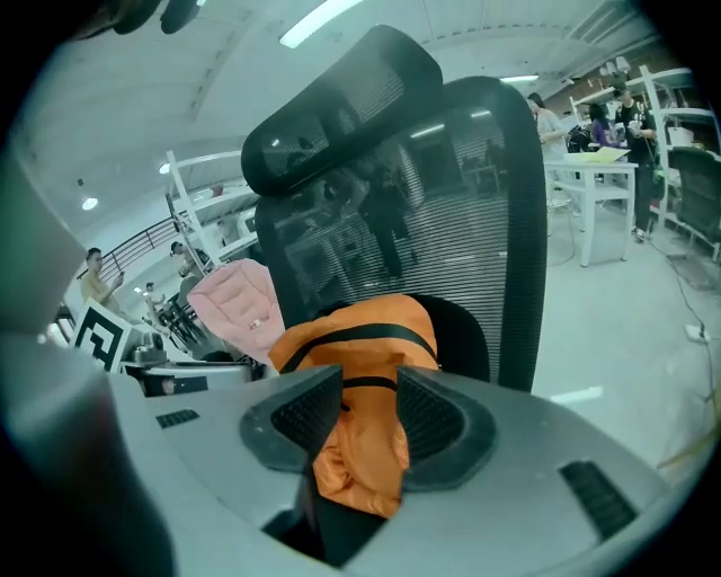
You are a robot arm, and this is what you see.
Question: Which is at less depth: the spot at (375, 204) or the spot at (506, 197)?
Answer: The spot at (506, 197)

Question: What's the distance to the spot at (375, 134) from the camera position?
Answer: 204 mm

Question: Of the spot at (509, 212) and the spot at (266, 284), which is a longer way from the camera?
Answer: The spot at (266, 284)

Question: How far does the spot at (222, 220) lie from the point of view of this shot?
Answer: 1605 mm

